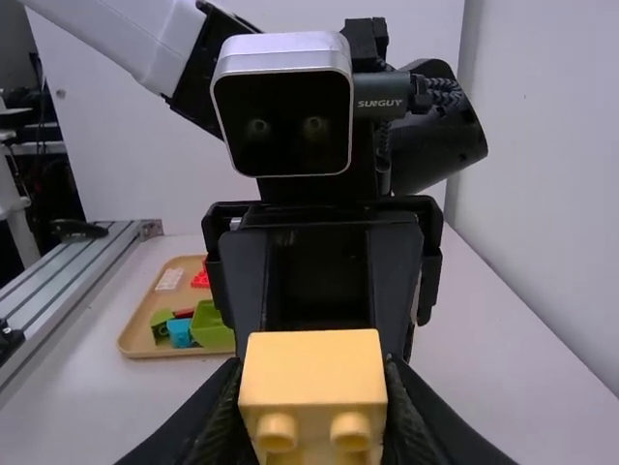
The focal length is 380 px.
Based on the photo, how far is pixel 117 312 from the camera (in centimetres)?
57.7

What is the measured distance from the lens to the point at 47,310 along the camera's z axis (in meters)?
0.535

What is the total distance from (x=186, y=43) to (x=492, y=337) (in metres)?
0.487

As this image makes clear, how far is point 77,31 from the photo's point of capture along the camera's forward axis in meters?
0.192

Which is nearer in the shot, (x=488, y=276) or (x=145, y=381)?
(x=145, y=381)

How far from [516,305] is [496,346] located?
0.365 feet

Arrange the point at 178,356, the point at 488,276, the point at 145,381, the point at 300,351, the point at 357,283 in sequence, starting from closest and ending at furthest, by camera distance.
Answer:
1. the point at 300,351
2. the point at 357,283
3. the point at 145,381
4. the point at 178,356
5. the point at 488,276

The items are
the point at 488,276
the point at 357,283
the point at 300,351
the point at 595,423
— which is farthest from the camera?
the point at 488,276

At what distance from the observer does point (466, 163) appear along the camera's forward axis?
0.214 meters

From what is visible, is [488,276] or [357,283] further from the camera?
[488,276]

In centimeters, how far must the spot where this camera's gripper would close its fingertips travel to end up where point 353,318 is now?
6.4

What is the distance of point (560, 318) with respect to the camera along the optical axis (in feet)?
1.698

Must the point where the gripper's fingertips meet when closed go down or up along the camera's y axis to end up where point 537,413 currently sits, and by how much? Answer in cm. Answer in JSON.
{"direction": "down", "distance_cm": 14.7}

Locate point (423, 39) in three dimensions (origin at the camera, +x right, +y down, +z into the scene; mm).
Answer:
(213, -374, 713)

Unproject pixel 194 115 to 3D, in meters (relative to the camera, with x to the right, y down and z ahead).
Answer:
(-0.062, -0.064, 0.201)

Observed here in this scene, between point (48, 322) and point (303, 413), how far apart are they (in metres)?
0.569

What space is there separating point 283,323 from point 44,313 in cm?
53.2

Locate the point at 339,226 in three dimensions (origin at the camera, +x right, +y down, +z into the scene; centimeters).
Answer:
(1.1, -0.4, 14.3)

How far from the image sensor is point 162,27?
185 mm

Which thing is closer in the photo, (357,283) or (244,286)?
(244,286)

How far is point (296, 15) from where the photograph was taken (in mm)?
686

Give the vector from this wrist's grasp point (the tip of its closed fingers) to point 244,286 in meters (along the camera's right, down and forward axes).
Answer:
(-0.023, -0.018, 0.031)

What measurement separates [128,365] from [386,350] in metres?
0.457

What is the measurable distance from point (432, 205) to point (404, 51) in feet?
2.206

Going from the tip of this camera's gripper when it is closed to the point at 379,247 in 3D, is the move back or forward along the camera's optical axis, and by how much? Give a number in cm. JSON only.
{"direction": "forward", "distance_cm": 3.9}

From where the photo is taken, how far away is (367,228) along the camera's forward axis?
14.2 cm

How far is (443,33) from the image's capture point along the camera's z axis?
71.0cm
